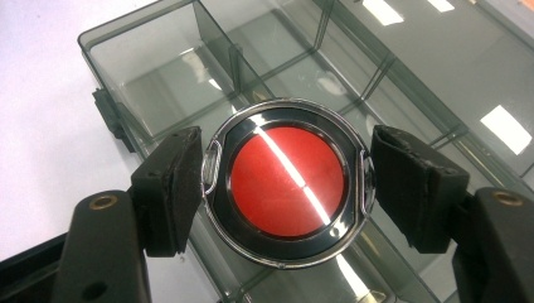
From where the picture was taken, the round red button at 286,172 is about 9.3 centimetres away.
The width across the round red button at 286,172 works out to 3.7 centimetres.
